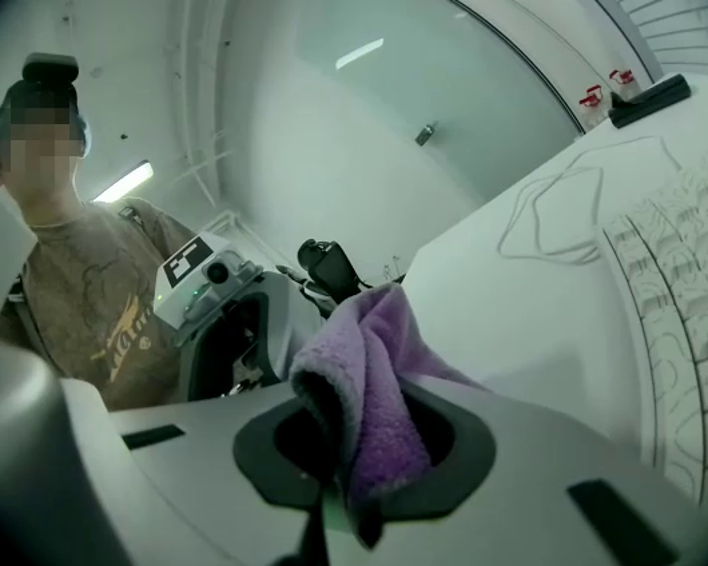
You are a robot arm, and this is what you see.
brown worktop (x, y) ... No brown worktop in this image
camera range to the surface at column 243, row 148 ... 2.43 m
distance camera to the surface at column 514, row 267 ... 0.17 m
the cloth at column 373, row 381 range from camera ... 0.08 m
